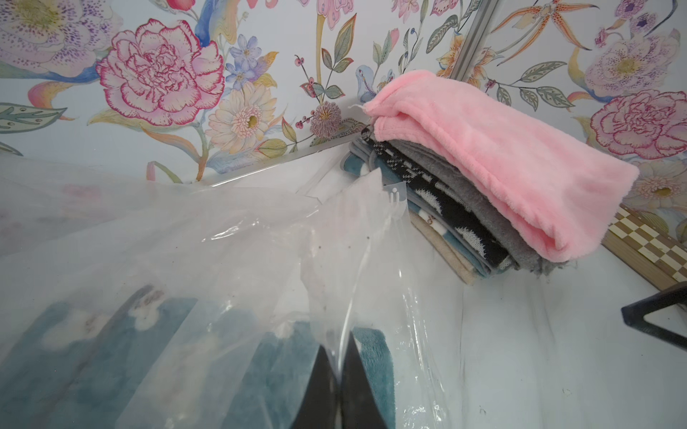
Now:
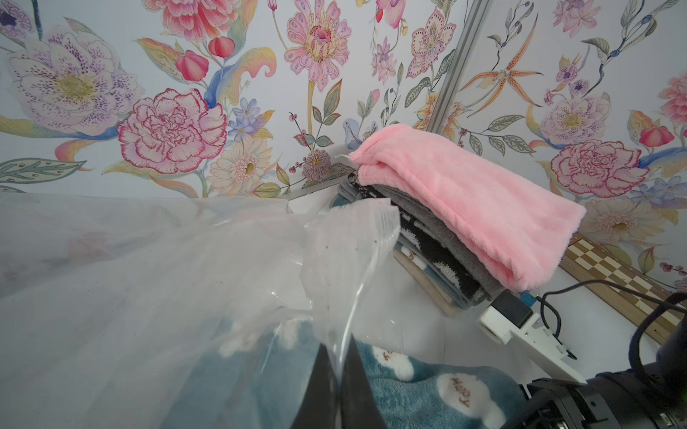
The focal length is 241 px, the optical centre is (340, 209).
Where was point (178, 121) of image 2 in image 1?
[167, 61]
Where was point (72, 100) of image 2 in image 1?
[36, 30]
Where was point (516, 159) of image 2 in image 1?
[552, 114]
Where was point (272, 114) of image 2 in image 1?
[276, 56]
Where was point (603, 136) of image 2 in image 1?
[662, 85]
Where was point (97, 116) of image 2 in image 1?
[71, 52]
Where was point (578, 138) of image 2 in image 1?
[630, 89]
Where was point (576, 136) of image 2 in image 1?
[628, 86]
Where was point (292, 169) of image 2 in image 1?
[299, 125]
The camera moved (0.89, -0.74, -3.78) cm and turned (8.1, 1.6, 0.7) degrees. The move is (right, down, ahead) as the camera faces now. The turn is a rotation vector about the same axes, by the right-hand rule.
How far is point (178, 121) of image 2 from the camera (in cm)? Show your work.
In image 1: (167, 61)
Lens distortion: small, but non-square pixels can throw off triangulation
Estimated depth ≈ 38.7 cm
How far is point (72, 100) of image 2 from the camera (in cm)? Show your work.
In image 1: (36, 30)
Lens distortion: small, but non-square pixels can throw off triangulation
Estimated depth ≈ 30.4 cm
